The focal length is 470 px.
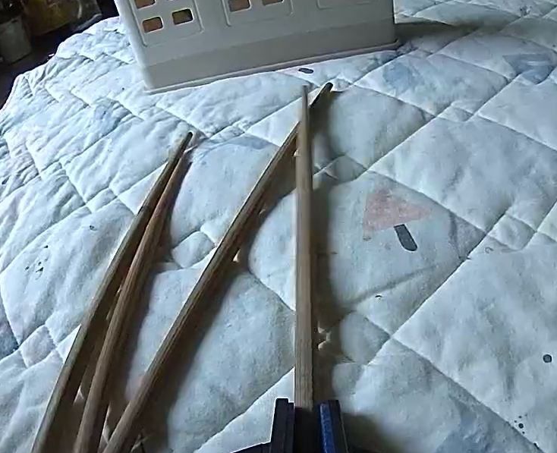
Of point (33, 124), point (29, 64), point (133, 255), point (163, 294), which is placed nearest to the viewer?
point (163, 294)

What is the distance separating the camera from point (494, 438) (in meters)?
0.11

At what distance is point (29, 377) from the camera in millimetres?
158

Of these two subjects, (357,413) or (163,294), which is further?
(163,294)

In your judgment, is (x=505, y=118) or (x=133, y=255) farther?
(x=505, y=118)

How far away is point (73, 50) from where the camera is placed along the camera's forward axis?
0.55m

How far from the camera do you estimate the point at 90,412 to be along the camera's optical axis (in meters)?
0.13

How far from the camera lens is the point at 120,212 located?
8.83 inches

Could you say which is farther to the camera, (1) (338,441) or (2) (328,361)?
(2) (328,361)

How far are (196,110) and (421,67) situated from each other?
0.15 m

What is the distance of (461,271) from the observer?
0.15 meters

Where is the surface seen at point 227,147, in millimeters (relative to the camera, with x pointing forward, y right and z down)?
(246, -27, -42)

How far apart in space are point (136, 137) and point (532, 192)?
22.7 cm

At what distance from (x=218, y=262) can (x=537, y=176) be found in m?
0.14

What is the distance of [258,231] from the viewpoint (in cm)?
19.0

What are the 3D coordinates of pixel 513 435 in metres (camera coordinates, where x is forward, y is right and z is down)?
(0.107, 0.065, 0.055)

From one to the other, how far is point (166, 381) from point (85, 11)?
2.859 ft

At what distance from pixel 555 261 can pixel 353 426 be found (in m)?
0.10

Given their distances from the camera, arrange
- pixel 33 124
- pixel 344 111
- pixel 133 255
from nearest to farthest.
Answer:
pixel 133 255, pixel 344 111, pixel 33 124

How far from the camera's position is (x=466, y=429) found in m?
0.11

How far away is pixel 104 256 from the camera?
0.660 feet

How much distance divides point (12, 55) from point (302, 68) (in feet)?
2.43

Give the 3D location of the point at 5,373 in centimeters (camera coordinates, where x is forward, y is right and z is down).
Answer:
(16.2, -11.4, 5.6)
